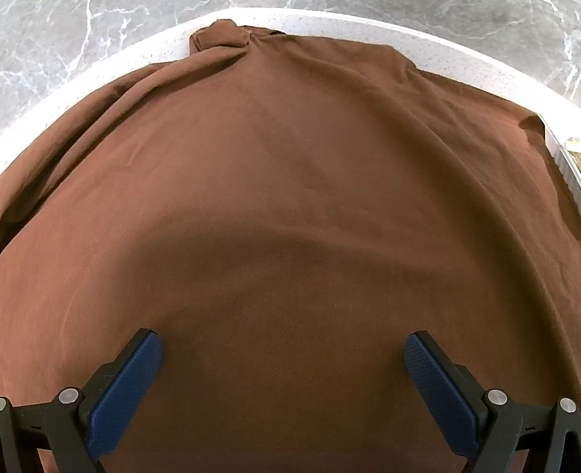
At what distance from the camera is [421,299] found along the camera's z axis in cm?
11.7

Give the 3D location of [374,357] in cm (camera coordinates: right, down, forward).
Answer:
(3.2, 4.5, 10.2)

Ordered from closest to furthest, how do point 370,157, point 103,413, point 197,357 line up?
point 103,413 < point 197,357 < point 370,157

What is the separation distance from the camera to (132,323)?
0.346ft

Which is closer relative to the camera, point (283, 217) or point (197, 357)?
point (197, 357)

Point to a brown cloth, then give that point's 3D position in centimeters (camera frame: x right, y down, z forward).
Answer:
(271,210), at (-0.9, -1.3, 14.5)

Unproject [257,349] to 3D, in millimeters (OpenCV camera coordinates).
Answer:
(-12, 42, 103)

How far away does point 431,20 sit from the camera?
0.246 metres

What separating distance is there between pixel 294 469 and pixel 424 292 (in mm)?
90

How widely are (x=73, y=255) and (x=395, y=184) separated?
7.14 inches

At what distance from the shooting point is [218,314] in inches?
4.35

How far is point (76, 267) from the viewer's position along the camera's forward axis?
119 millimetres

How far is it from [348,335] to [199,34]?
0.314 meters

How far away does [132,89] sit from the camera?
0.186m

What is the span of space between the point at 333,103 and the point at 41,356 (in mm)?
250

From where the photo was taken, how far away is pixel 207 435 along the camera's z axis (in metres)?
0.082

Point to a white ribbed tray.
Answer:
(578, 181)

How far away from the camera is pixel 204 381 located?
3.71 inches

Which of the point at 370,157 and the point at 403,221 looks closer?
the point at 403,221
